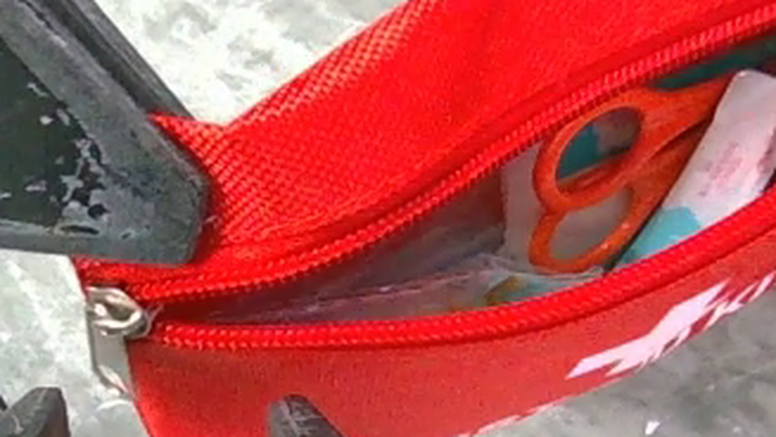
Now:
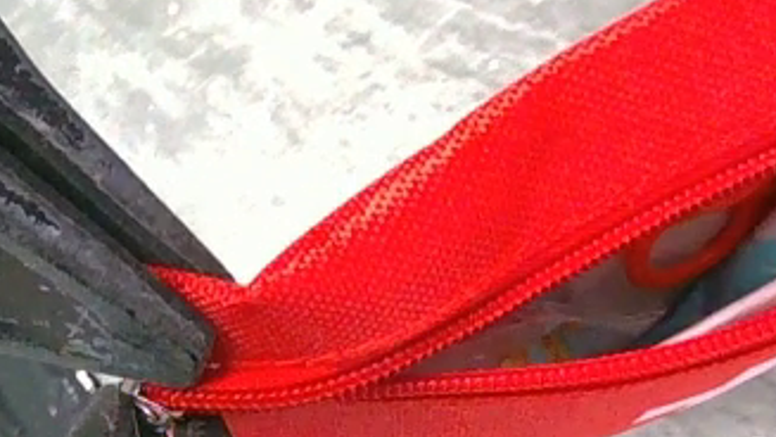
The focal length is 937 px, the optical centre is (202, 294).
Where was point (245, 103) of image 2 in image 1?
hidden
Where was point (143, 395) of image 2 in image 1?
moved
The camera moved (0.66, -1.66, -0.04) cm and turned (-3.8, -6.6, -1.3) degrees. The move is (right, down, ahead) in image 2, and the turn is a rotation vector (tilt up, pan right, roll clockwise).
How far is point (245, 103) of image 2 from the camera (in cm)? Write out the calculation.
Same point in image 1: hidden, so can't triangulate
Estimated depth ≈ 33.0 cm
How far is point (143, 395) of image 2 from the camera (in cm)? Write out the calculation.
Same point in image 1: it moved, so can't triangulate
Estimated depth ≈ 13.4 cm
